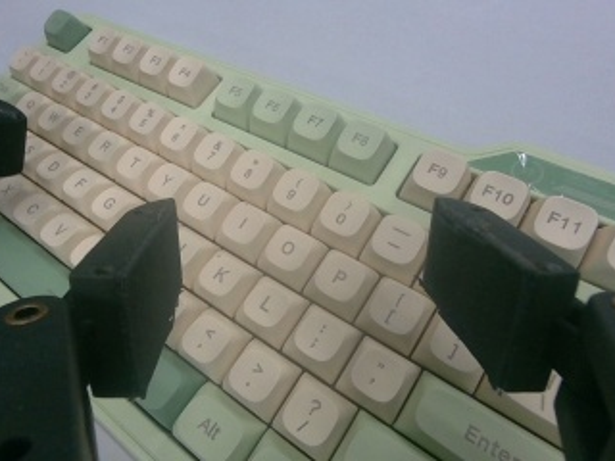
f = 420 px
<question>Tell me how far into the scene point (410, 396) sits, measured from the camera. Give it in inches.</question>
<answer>4.5 inches</answer>
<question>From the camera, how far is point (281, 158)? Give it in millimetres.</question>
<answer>158 millimetres</answer>
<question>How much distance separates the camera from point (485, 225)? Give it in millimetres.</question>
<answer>85 millimetres</answer>
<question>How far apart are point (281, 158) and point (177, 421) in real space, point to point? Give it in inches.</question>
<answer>3.8 inches</answer>
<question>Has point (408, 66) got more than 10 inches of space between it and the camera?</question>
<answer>no</answer>
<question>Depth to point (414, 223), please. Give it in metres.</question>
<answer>0.132 metres</answer>
